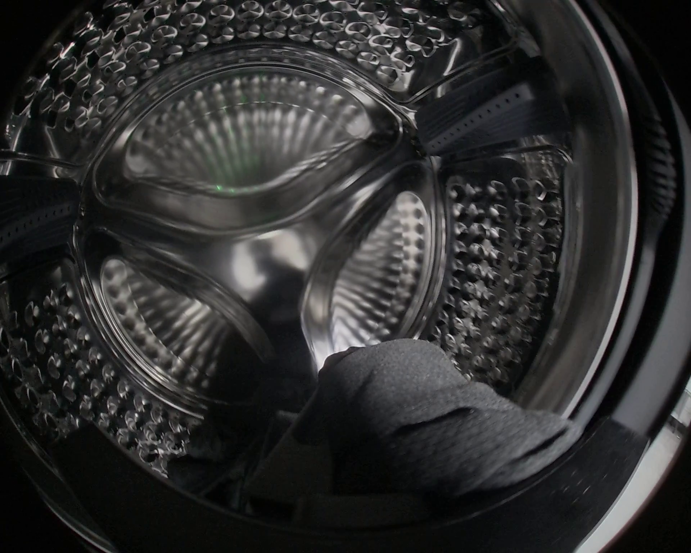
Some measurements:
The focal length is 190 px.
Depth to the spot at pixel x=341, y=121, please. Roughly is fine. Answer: ~6 inches
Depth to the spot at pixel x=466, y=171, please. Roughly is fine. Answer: ~7 inches
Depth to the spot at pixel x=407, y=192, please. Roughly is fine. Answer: ~8 inches
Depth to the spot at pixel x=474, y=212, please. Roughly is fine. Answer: ~7 inches
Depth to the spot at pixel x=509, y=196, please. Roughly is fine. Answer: ~6 inches
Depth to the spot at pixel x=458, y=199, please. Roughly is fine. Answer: ~8 inches
